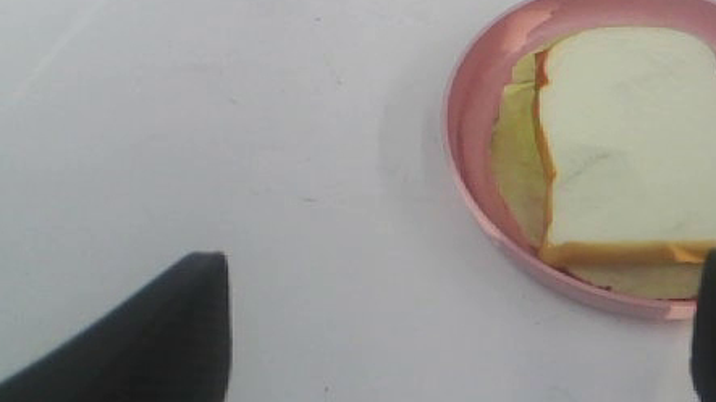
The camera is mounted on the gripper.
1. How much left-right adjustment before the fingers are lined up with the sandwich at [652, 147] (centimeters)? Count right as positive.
+9.3
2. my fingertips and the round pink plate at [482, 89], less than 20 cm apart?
no
